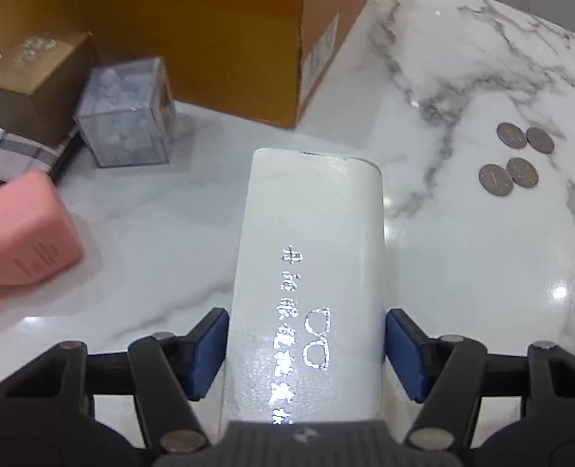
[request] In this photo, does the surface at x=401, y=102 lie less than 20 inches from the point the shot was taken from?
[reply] yep
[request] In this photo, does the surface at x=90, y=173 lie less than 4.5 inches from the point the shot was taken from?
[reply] nope
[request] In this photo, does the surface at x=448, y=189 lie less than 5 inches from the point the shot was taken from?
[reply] nope
